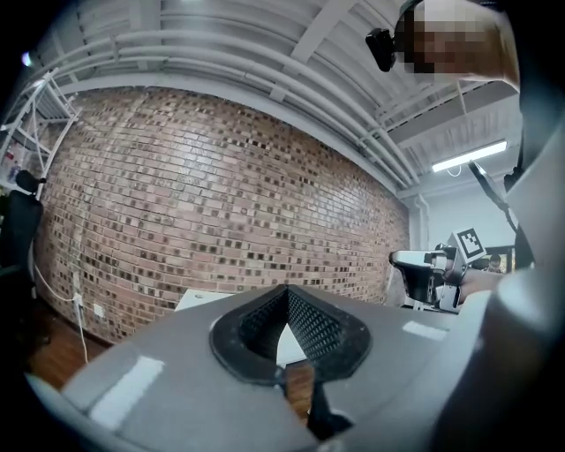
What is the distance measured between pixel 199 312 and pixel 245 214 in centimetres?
90.6

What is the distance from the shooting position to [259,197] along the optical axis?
39.06 inches

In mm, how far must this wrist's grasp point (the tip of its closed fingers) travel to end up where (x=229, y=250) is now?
848

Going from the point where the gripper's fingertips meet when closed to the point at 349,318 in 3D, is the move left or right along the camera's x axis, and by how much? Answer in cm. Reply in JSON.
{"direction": "right", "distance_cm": 2.8}

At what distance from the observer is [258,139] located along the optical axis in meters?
1.030

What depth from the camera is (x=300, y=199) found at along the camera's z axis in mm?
1151

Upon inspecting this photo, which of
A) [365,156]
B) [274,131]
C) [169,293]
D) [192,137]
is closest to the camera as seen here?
[169,293]

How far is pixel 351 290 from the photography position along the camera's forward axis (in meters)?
1.345

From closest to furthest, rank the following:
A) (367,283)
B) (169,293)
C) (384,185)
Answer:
(169,293)
(367,283)
(384,185)

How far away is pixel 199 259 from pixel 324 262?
1038 mm

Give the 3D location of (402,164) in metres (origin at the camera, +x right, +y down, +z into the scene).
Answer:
(1.952, -0.983, 1.652)

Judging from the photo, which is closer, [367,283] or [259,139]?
[259,139]

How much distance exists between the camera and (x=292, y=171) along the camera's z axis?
1.146 metres

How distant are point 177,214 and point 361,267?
1.889 m

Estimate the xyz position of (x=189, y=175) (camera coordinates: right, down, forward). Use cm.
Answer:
(-65.3, -33.9, 77.9)

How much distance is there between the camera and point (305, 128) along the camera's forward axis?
4.224 ft

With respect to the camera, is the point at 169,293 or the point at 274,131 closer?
the point at 169,293

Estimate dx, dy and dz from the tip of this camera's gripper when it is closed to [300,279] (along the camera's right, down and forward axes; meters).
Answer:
(0.135, 0.416, 0.962)

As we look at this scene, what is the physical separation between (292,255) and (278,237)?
191mm

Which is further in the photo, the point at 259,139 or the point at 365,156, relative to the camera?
the point at 365,156

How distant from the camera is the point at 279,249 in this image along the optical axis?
101.8 centimetres

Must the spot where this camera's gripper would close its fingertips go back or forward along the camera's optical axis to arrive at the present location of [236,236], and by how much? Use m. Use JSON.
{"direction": "forward", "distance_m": 0.779}

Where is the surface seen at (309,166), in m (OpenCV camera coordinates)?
(0.255, -0.572, 1.242)

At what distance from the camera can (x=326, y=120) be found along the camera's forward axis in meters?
1.401

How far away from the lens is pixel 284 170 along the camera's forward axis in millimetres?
1111

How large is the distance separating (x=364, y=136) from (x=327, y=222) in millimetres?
1154

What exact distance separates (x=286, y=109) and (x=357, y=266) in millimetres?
1972
